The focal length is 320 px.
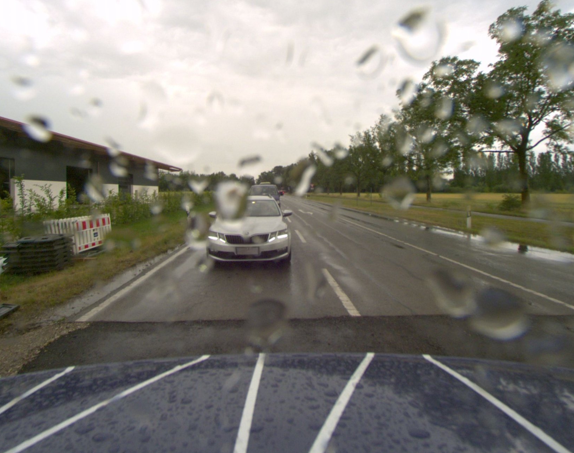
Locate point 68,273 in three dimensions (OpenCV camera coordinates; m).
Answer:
(-5.47, 1.17, 7.71)

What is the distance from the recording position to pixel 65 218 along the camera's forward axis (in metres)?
11.2

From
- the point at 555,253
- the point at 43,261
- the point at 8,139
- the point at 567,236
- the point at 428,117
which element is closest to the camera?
the point at 43,261

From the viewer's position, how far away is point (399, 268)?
734 cm

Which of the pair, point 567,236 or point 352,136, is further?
point 352,136

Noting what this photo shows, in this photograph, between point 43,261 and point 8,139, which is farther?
point 8,139

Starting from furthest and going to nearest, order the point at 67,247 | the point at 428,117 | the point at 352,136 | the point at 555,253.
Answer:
the point at 352,136, the point at 428,117, the point at 555,253, the point at 67,247

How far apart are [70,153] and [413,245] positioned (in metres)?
40.8

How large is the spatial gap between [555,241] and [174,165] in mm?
62079

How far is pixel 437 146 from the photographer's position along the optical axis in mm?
20806

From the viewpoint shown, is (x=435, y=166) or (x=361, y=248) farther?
(x=435, y=166)

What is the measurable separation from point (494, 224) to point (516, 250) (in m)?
7.75

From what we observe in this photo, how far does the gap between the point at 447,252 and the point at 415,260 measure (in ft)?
5.65

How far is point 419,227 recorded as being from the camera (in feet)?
54.7

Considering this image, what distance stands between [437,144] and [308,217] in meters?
9.67

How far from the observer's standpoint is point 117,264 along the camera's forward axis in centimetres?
775

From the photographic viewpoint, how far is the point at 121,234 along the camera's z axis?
555 inches

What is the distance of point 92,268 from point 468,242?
13312mm

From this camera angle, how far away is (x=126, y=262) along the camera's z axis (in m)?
7.53

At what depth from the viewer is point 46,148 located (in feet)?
105

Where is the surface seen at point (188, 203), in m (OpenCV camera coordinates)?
(-9.54, -2.24, 29.95)

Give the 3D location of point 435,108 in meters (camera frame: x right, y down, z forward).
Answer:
(9.97, -8.10, 21.81)

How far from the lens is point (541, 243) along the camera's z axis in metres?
11.9
